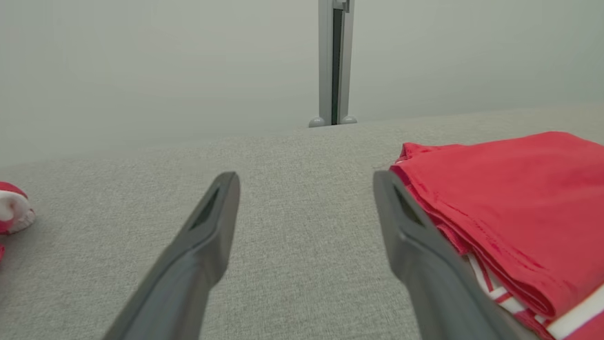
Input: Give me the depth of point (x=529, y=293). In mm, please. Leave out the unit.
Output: 185
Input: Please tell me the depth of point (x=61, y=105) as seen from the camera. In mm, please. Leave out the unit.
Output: 684
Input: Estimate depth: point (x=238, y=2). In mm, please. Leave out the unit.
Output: 639
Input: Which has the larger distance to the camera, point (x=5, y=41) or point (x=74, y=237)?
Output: point (x=5, y=41)
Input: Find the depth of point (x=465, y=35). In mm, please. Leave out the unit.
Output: 732
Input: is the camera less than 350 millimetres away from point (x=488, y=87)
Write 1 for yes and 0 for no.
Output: 0
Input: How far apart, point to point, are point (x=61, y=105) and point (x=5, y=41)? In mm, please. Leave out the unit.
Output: 143
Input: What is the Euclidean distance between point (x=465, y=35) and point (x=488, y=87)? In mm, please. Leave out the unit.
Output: 157
